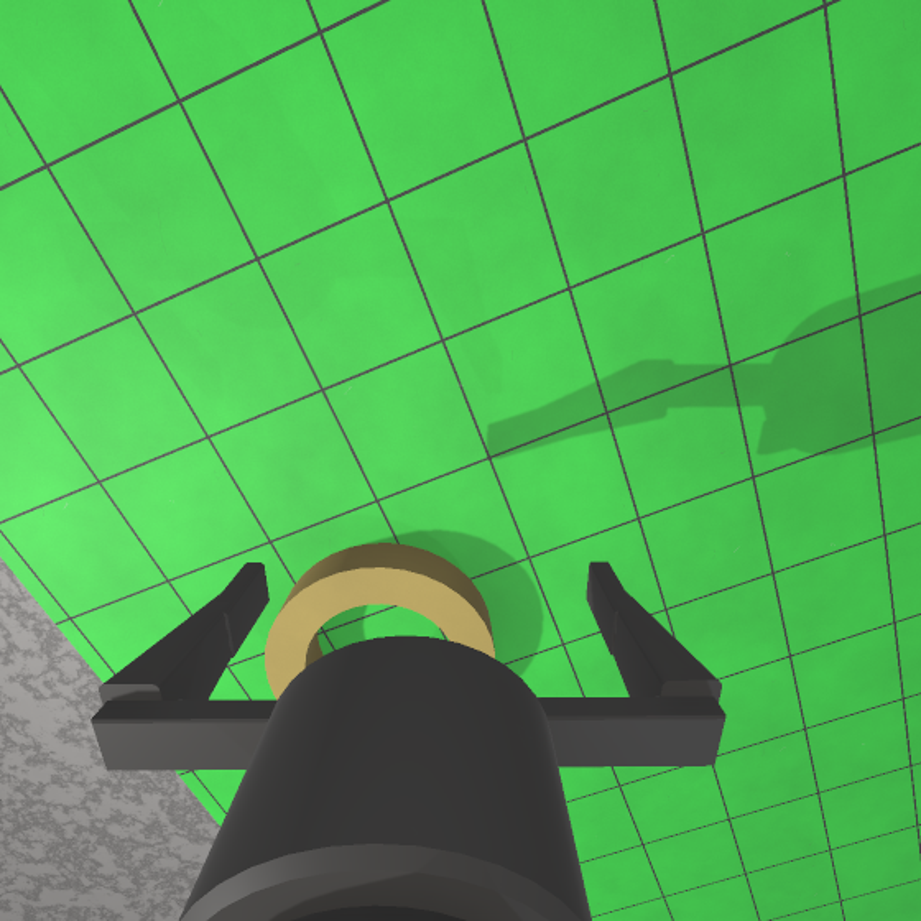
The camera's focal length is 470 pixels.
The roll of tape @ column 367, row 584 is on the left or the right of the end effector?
left
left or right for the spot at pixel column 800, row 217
right
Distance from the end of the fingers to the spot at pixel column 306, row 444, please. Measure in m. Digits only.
0.101
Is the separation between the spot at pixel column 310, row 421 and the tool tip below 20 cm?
Yep.
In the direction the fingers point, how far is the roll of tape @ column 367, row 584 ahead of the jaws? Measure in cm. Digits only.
5.2
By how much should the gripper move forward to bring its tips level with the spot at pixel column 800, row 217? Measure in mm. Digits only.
81
